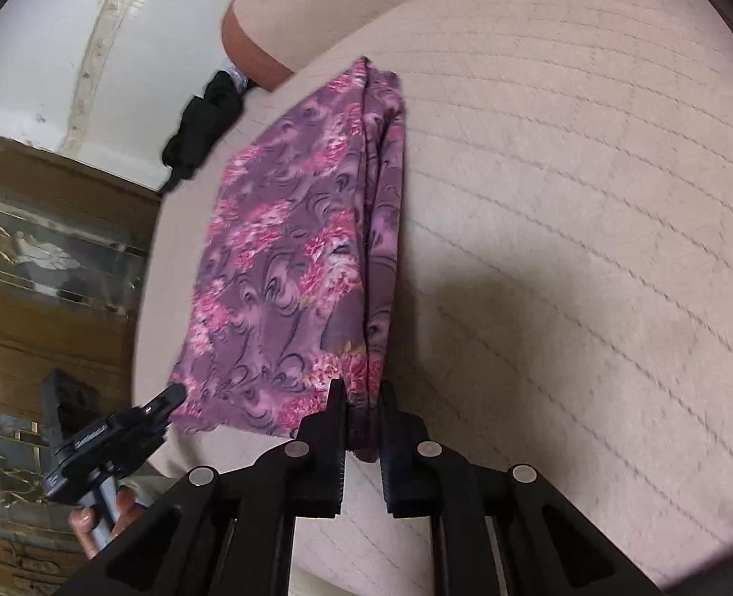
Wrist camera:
Compute the depth of the folded purple floral garment at <292, 261> in camera coordinates. Measure in cm.
=> roughly 15.9 centimeters
how far between the folded purple floral garment at <292, 261> and the spot at <458, 258>
Measure in cm.
=> roughly 8.5 centimeters
I want to know how far the spot at <458, 258> is from the camera. Measure in cm.
=> roughly 14.0 centimeters
What depth does the camera see the spot at <173, 243> at (cm)?
=> roughly 46.1 centimeters
Between the spot at <419, 492> and the spot at <426, 146>, how far is it (cm)?
=> roughly 17.7 centimeters
Which of the spot at <419, 492> and the spot at <426, 146> is the camera farther from?
=> the spot at <426, 146>
Find the distance between the spot at <463, 537> and the camera. Measure in cm.
=> roughly 4.3 centimeters
Is the spot at <139, 172> at a shallower depth than the spot at <466, 170>? Yes or no?
=> no
